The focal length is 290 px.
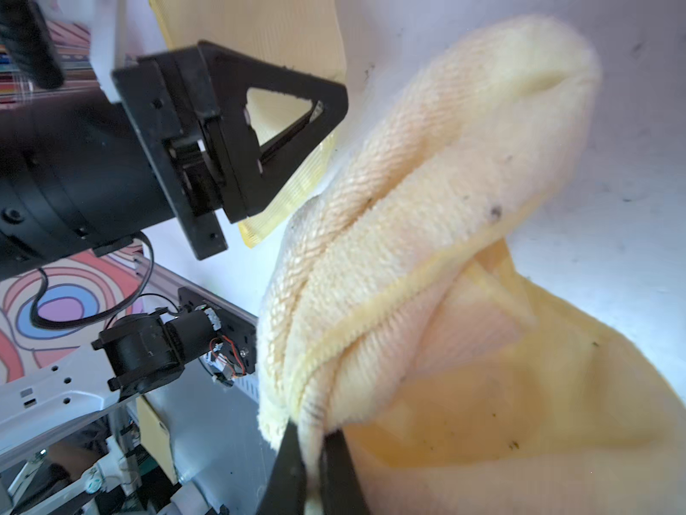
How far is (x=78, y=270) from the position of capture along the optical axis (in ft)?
1.693

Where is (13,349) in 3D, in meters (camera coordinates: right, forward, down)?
(-0.589, 0.468, 0.154)

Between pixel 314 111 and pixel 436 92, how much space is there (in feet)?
0.350

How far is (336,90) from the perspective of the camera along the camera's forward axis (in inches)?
6.15

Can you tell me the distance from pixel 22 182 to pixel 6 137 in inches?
0.65

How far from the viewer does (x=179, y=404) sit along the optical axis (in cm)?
61.5

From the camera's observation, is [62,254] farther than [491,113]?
Yes

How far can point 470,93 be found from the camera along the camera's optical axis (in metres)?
0.066

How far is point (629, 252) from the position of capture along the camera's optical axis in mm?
168

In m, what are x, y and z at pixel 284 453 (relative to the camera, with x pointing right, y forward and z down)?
(-0.014, 0.067, 0.043)

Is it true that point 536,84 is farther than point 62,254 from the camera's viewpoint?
No

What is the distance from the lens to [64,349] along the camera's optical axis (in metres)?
0.521

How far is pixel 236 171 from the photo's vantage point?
0.130 m

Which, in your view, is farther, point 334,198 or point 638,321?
point 638,321

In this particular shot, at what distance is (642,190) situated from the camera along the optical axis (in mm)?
160

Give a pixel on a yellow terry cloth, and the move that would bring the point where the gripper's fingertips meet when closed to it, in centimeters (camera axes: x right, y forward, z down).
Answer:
[435, 223], offset (2.2, -3.2, -5.8)

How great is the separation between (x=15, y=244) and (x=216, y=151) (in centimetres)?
8.6
